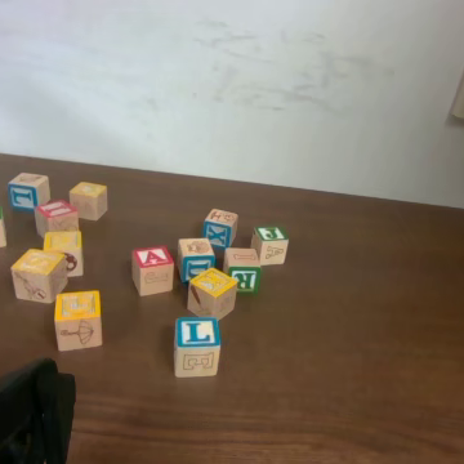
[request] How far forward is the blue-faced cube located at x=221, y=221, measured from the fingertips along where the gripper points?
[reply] The forward offset of the blue-faced cube located at x=221, y=221 from the gripper's fingertips along the tool axis is 34.2 centimeters.
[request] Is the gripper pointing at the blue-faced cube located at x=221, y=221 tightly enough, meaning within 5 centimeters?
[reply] no
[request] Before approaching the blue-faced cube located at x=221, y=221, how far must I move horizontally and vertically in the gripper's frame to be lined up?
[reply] The alignment correction needed for the blue-faced cube located at x=221, y=221 in the gripper's own frame is 5.2 centimeters left and 10.7 centimeters down.
